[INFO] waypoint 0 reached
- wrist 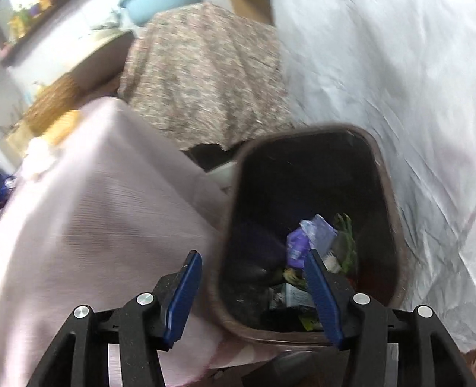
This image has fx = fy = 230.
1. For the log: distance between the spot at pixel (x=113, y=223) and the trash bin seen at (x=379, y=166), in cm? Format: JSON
{"answer_cm": 29.1}
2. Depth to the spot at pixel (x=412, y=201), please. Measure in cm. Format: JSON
{"answer_cm": 23.2}
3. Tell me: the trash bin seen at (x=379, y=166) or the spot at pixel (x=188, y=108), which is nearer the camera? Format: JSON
{"answer": "trash bin seen at (x=379, y=166)"}
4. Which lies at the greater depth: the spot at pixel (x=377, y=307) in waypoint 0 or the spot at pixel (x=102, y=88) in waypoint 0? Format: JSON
{"answer": "spot at pixel (x=102, y=88) in waypoint 0"}
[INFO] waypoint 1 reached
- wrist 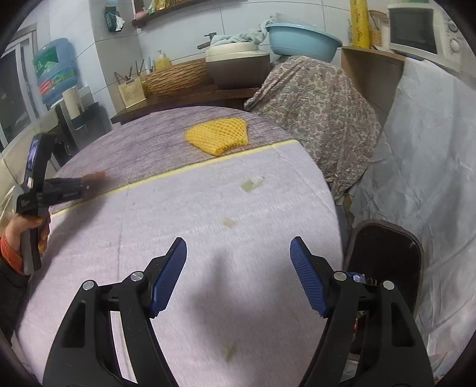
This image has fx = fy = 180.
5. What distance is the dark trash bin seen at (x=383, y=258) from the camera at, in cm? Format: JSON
{"answer_cm": 34.6}
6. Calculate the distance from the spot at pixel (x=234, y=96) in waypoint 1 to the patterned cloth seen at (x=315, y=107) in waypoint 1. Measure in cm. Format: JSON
{"answer_cm": 31.6}
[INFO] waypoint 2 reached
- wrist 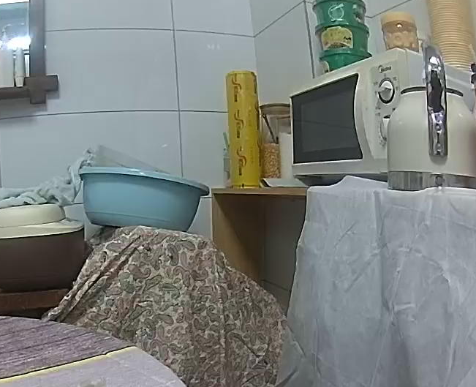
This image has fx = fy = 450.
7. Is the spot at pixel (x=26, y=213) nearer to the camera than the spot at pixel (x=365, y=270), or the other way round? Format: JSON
{"answer": "spot at pixel (x=365, y=270)"}
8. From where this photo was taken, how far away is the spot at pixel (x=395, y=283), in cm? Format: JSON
{"answer_cm": 64.9}
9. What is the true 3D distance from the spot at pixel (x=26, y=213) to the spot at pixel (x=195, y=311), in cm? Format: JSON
{"answer_cm": 44.8}
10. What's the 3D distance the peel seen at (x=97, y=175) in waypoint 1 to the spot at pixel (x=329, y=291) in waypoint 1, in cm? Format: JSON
{"answer_cm": 36.9}
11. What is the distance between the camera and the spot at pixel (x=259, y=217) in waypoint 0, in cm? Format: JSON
{"answer_cm": 38.3}
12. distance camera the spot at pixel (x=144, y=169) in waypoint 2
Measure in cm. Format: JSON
{"answer_cm": 106.9}
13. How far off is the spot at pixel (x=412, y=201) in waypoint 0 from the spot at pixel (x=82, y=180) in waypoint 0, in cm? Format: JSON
{"answer_cm": 35.6}
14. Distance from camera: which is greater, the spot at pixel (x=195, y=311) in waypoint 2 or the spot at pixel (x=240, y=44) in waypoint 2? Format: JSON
{"answer": "spot at pixel (x=240, y=44) in waypoint 2"}
